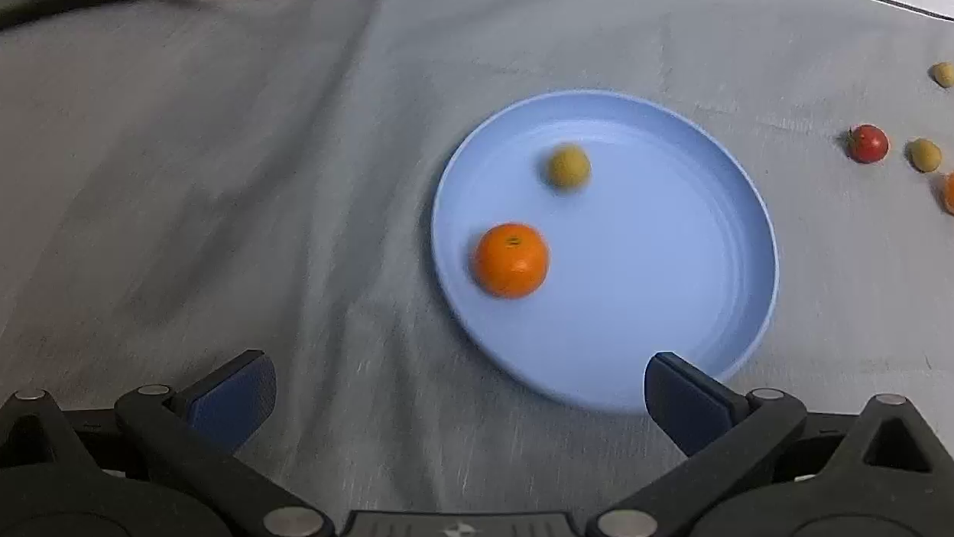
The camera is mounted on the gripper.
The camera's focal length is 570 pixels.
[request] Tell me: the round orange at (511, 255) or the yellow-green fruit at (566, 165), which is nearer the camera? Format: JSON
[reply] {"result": "round orange"}
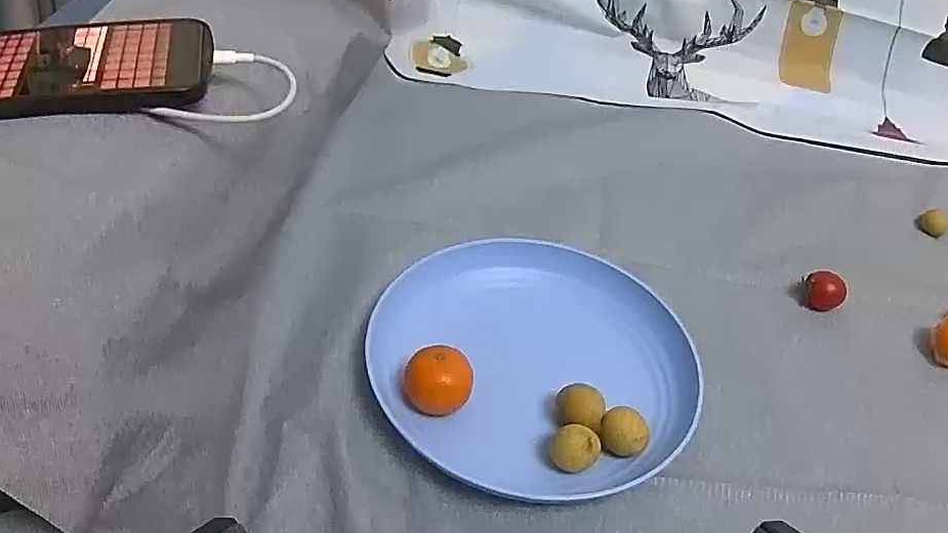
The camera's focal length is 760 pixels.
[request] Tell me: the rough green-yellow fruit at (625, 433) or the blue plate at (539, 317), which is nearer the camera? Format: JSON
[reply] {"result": "rough green-yellow fruit"}
